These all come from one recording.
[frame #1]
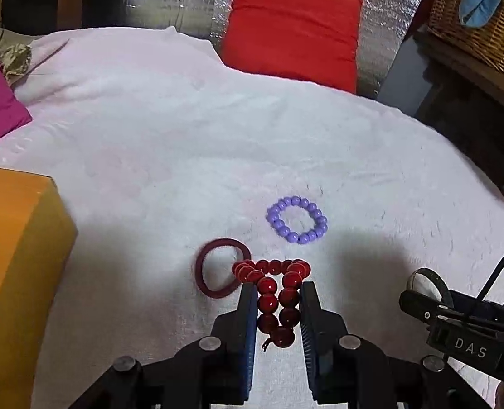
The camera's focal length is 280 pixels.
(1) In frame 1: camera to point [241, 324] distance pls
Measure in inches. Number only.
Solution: 3.4
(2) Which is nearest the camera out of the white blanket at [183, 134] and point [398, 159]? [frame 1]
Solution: white blanket at [183, 134]
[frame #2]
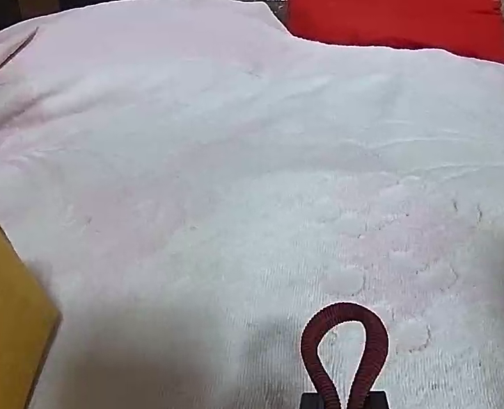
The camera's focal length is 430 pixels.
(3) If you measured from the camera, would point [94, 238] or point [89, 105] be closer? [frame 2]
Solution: point [94, 238]
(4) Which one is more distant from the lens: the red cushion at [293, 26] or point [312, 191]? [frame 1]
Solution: red cushion at [293, 26]
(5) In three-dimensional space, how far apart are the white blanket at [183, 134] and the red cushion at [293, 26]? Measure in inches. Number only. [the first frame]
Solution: 22.2
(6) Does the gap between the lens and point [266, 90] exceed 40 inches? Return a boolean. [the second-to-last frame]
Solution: false
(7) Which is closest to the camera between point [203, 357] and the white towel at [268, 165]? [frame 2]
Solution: point [203, 357]
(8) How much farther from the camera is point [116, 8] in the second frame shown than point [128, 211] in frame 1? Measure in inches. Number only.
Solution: 12.3
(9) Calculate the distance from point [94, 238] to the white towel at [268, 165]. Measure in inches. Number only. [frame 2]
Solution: 5.0
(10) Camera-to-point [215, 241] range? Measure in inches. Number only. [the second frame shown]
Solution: 9.5
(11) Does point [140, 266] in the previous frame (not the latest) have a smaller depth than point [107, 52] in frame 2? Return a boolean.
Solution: true
